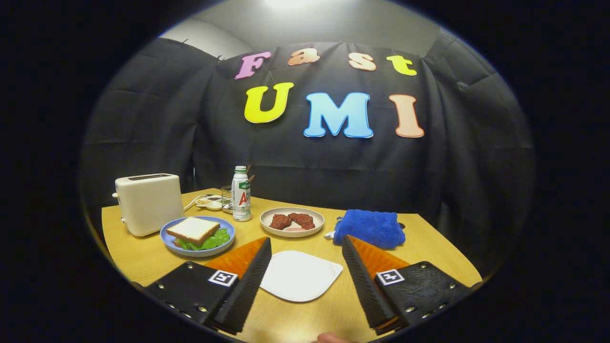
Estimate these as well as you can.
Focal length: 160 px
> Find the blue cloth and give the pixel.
(368, 228)
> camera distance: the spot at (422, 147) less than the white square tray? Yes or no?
No
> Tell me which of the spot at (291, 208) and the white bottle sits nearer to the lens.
The white bottle
